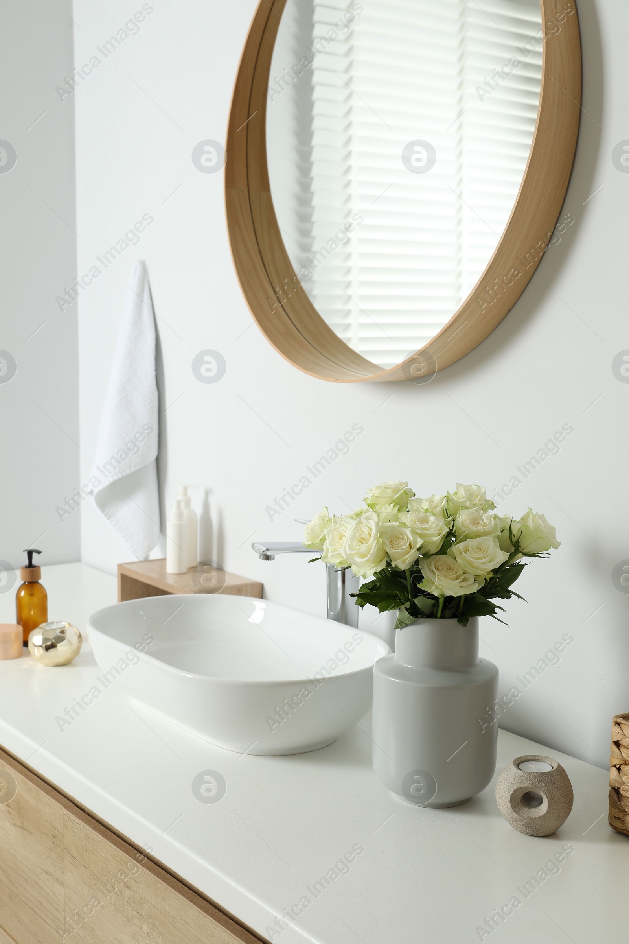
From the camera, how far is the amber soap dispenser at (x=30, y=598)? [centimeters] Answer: I'd say 174.0 centimeters.
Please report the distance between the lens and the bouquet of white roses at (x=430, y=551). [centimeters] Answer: I'd say 121.8 centimeters.
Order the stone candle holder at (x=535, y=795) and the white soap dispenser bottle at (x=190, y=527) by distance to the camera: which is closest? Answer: The stone candle holder is the nearer one.
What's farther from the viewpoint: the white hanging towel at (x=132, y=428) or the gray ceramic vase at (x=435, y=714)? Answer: That would be the white hanging towel.
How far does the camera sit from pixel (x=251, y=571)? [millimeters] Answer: That's 1869 millimeters.
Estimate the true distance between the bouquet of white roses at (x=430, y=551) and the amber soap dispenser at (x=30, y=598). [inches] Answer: My estimate is 30.4 inches.
